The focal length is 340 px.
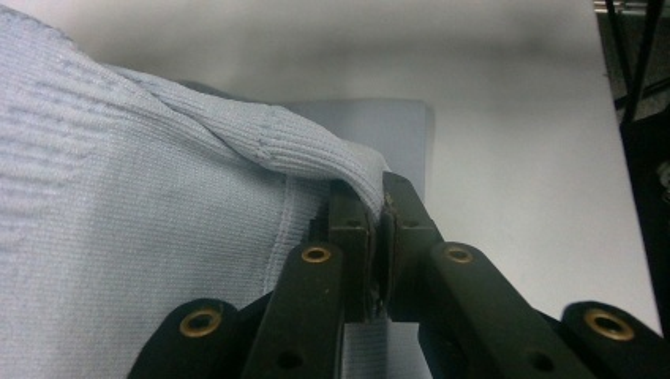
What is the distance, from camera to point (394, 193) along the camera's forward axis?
10.1cm

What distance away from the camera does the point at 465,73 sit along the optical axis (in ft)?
0.589

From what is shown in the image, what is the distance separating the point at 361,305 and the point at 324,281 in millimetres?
22

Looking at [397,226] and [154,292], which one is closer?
[397,226]

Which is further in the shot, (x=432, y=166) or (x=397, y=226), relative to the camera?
(x=432, y=166)

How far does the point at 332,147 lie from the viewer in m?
0.100

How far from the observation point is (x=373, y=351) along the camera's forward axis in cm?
10.6

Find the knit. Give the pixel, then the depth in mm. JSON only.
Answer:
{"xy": [316, 146], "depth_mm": 99}

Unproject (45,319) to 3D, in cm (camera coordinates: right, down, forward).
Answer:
(-9.2, 4.1, 10.8)

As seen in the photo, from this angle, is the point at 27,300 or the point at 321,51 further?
the point at 321,51

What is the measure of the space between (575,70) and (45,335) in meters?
0.248

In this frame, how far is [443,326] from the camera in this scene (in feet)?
0.221

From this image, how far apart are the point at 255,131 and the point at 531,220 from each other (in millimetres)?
122

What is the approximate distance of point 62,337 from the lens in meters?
0.108

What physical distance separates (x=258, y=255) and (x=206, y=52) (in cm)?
13.3

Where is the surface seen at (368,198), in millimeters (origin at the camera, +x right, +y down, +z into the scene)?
(9, 2, 97)

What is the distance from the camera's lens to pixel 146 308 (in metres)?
0.124

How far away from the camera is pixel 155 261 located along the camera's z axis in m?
0.128
